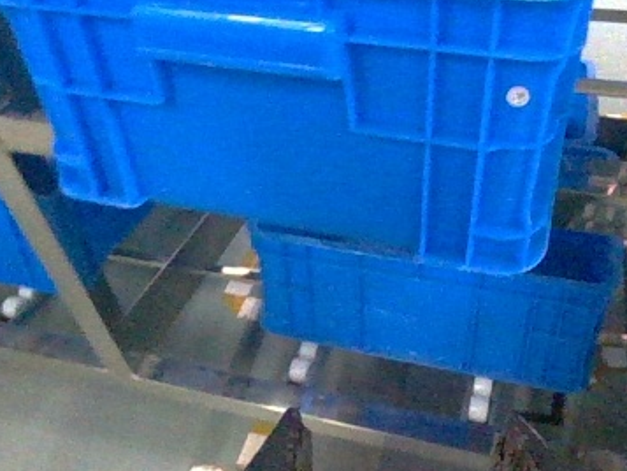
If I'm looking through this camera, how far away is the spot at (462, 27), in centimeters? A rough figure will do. About 31 cm.
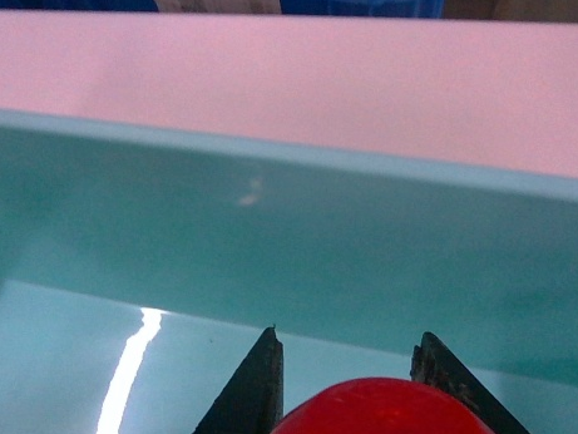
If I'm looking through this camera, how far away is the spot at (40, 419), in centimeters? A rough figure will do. About 17 cm.
